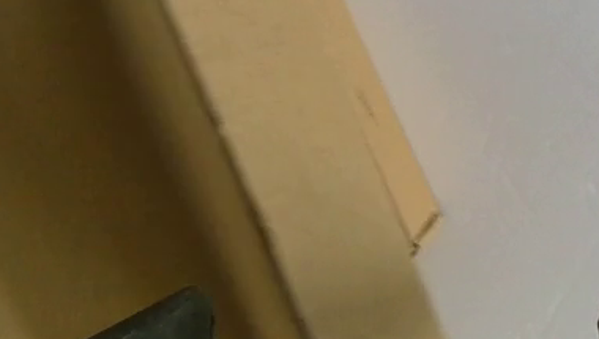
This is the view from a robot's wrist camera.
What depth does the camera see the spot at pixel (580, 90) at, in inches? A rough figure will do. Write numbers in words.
fifteen inches

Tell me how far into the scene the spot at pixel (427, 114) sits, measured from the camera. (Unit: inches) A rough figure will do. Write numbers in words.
seventeen inches

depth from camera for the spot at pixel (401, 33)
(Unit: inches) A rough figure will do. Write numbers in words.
seventeen inches

